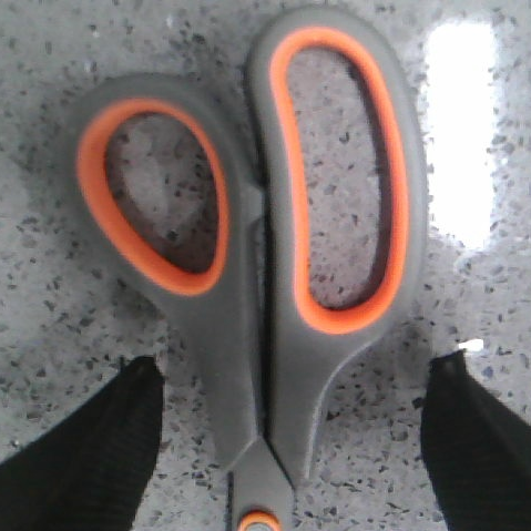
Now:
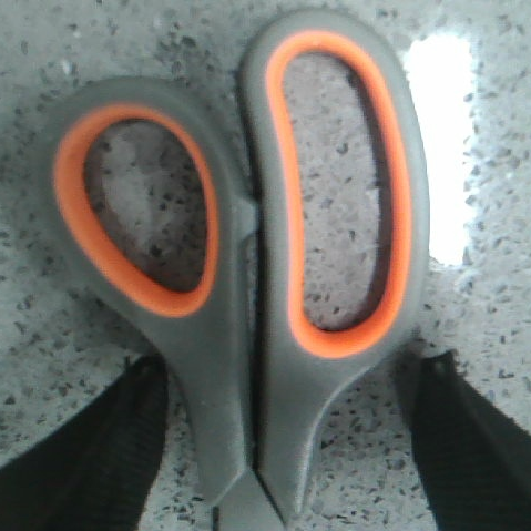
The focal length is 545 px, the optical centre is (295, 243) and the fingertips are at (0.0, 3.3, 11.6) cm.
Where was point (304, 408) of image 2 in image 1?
[311, 381]
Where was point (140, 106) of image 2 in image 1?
[153, 100]
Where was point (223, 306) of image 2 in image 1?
[234, 286]
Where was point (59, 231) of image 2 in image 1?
[82, 216]
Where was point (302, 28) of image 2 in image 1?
[303, 24]
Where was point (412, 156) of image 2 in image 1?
[409, 144]
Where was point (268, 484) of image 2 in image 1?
[278, 453]
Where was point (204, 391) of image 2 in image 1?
[218, 364]
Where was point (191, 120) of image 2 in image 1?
[201, 111]
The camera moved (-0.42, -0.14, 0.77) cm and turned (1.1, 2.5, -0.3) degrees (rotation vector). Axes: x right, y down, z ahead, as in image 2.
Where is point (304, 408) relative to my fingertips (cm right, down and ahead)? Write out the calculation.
In image 1: (311, 381)
Lens distortion: small
Without the rotation = (311, 381) rotated by (-1.1, -2.5, 0.3) degrees = (286, 392)
Parallax in x = 286 - 304 = -18 px
Pixels from centre = 286 - 295 = -9 px
Depth = (focal length * move right - pixels from centre * move ahead) / parallax = (545 * (-0.42) - (-9) * 0.77) / (-18) = (-228.9 - (-6.93)) / (-18) = -221.97 / (-18) = 12.3 cm
Right of the camera = (x - centre x) * depth / focal length = (304 - 295) * 12.3 / 545 = 0.2 cm
Down from the camera = (y - centre y) * depth / focal length = (408 - 243) * 12.3 / 545 = 3.7 cm
Offset = (right, down, depth) - fingertips = (0.2, 3.7, 12.3) - (0.0, 3.3, 11.6) = (0.2, 0.4, 0.7) cm
Would closing now pinch that exact spot? yes
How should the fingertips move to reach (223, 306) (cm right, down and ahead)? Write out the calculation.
In image 1: (234, 286)
Lens distortion: small
Without the rotation = (234, 286) rotated by (-1.1, -2.5, 0.3) degrees = (209, 296)
Parallax in x = 209 - 223 = -14 px
Pixels from centre = 209 - 295 = -86 px
Depth = (focal length * move right - pixels from centre * move ahead) / parallax = (545 * (-0.42) - (-86) * 0.77) / (-14) = (-228.9 - (-66.22)) / (-14) = -162.68 / (-14) = 11.6 cm
Right of the camera = (x - centre x) * depth / focal length = (223 - 295) * 11.6 / 545 = -1.5 cm
Down from the camera = (y - centre y) * depth / focal length = (306 - 243) * 11.6 / 545 = 1.3 cm
Offset = (right, down, depth) - fingertips = (-1.5, 1.3, 11.6) - (0.0, 3.3, 11.6) = (-1.5, -2.0, 0.0) cm
Would closing now pinch that exact spot? maybe
